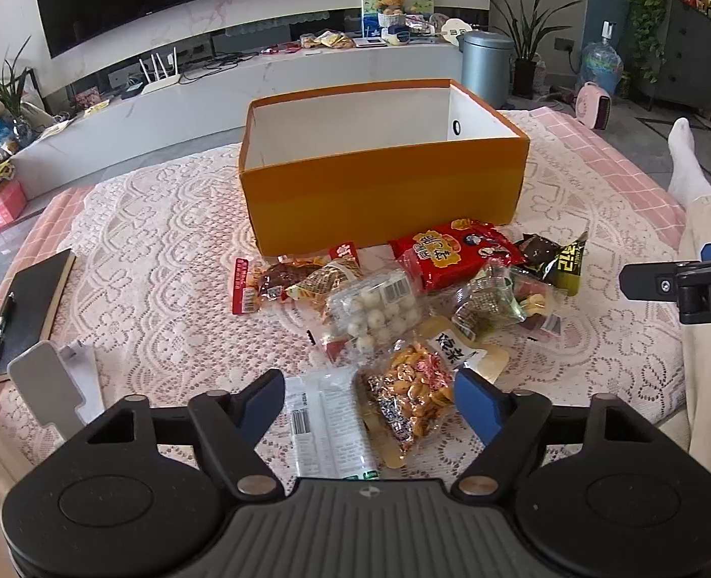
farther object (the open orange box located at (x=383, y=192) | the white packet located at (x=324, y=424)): open orange box
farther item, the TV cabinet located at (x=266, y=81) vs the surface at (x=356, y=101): TV cabinet located at (x=266, y=81)
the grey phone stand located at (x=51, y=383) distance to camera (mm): 237
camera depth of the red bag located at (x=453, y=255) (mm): 355
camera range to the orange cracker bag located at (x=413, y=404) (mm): 267
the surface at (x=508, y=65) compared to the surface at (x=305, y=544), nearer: surface at (x=305, y=544)
